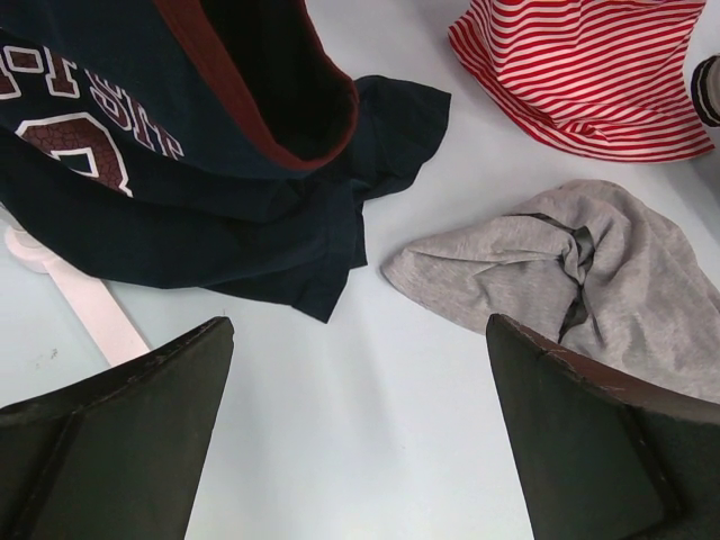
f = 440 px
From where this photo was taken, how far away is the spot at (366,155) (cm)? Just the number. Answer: 40.6
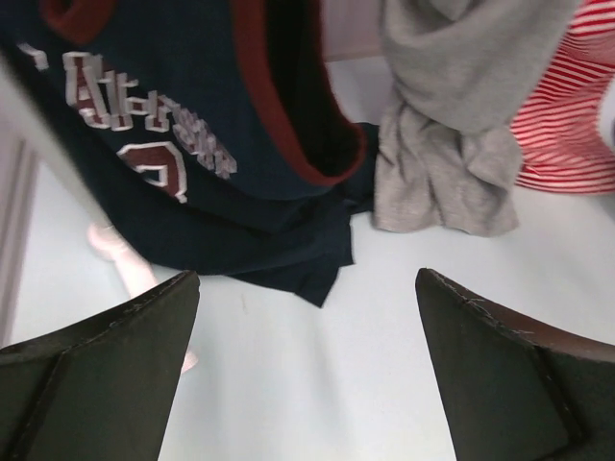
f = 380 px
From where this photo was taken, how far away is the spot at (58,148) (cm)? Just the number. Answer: 30.9
